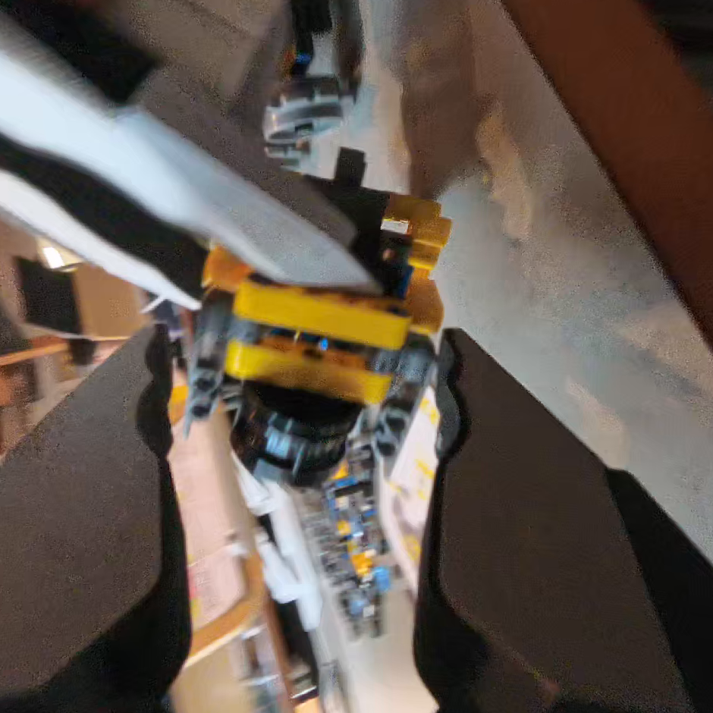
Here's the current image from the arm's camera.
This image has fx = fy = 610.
whats closer to the camera the point at (633,545) or the point at (709,174)
the point at (633,545)

At what distance from the camera does the point at (590,485) appear? In inches, please.
~4 inches

What is the distance between the point at (532,698) and the point at (552,47), measured point to point? In inches, please.
~5 inches

Tell me if the point at (21,636) is beyond 1 inch from the camera.
yes

Checking: how far is the point at (460,572) from my camera right now? In inches, please.
~3 inches

Depth to the point at (552,47), please. In inches, please.
~5 inches

